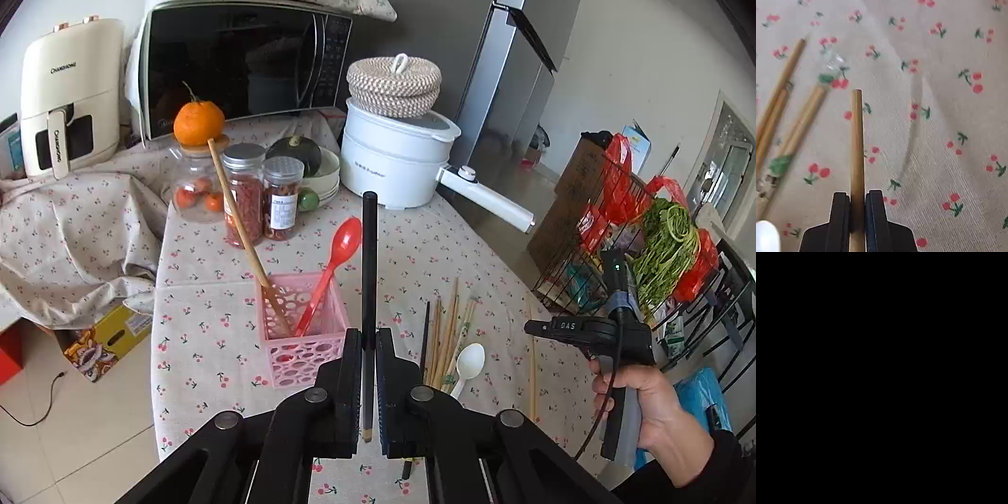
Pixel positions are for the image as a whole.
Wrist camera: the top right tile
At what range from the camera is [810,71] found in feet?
0.715

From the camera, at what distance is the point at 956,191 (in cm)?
15.8

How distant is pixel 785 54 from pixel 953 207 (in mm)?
171

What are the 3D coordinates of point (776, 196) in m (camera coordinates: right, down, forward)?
(-0.067, 0.046, 0.186)

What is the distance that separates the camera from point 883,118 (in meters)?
0.187

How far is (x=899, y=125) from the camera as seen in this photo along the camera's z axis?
18.2cm

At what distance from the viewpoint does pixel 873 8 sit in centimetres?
22.5

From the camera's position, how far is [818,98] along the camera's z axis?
20.4 cm

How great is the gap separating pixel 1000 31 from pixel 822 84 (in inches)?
5.02

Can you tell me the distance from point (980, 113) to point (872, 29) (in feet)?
0.331

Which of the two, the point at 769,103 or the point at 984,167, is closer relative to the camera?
the point at 984,167

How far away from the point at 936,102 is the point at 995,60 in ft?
0.151

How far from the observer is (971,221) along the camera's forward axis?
14.9 centimetres

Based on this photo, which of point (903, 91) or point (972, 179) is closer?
point (972, 179)

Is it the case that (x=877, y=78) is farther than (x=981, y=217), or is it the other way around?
(x=877, y=78)

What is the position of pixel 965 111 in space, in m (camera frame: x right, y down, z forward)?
(0.048, -0.008, 0.173)

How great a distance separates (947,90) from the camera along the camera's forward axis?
0.595 feet
